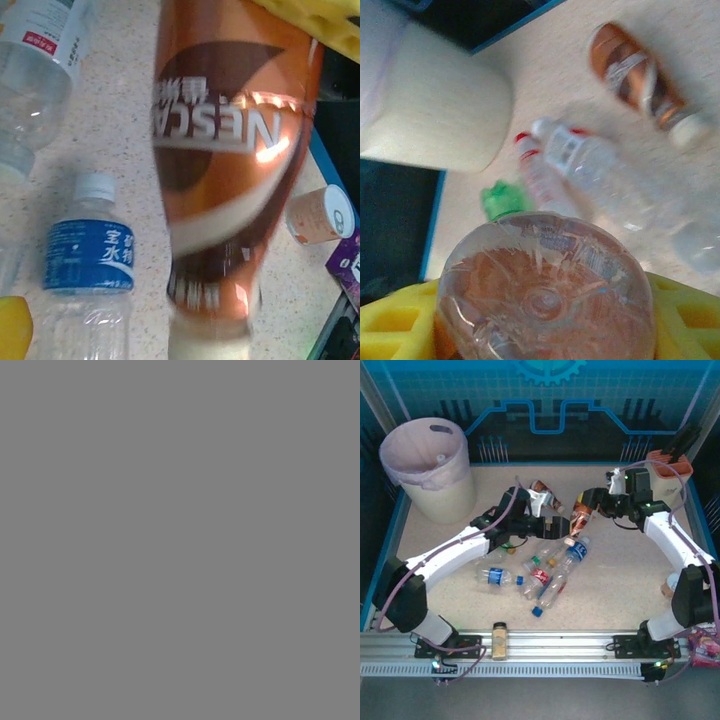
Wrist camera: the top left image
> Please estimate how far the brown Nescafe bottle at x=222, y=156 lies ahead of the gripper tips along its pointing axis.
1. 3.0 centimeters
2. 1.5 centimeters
1. 3.0 centimeters
